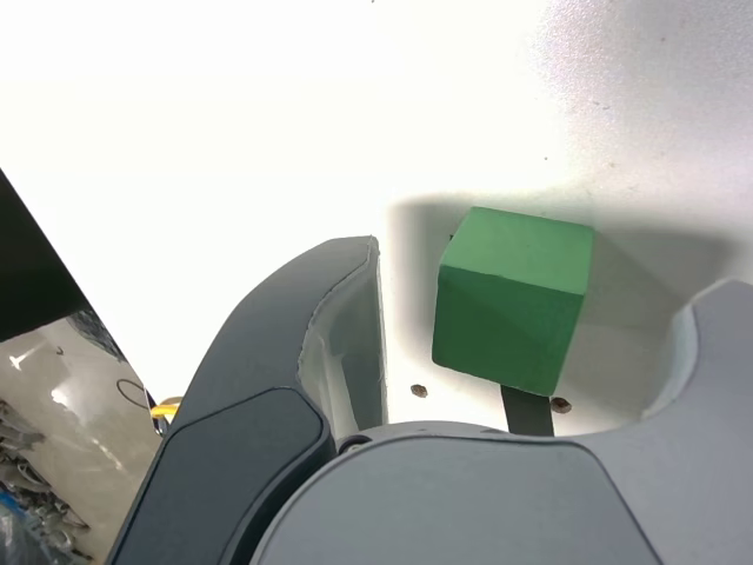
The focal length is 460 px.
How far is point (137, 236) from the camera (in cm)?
25.0
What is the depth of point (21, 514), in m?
3.17
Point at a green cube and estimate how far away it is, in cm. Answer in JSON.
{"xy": [513, 270], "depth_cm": 12.7}
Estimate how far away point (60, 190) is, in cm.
25.5
